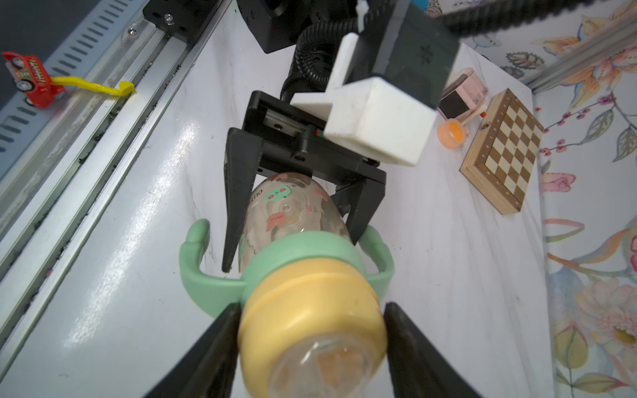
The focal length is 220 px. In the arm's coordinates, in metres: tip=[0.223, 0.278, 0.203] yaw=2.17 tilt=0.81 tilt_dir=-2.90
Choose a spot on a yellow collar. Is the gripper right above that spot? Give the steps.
Yellow collar: at (310, 310)
Spot straight below the gripper: (312, 318)
Gap right in the picture ≈ -0.009 m
Gap up in the picture ≈ 0.008 m
Picture right, in the arm's axes = (cos(yaw), sin(yaw)) = (cos(2.17), sin(2.17)) = (-0.564, 0.826)
Picture up, in the arm's axes = (-sin(yaw), cos(yaw)) = (-0.826, -0.564)
Move = gap right × picture right + gap up × picture up = -0.009 × (-0.564, 0.826) + 0.008 × (-0.826, -0.564) = (-0.002, -0.012) m
Target = tip + move = (0.223, 0.278) + (-0.002, -0.012) = (0.221, 0.266) m
Distance to move = √((-0.002)² + (-0.012)²) = 0.012 m
Lined up (within 0.02 m)? 0.012 < 0.02, so yes
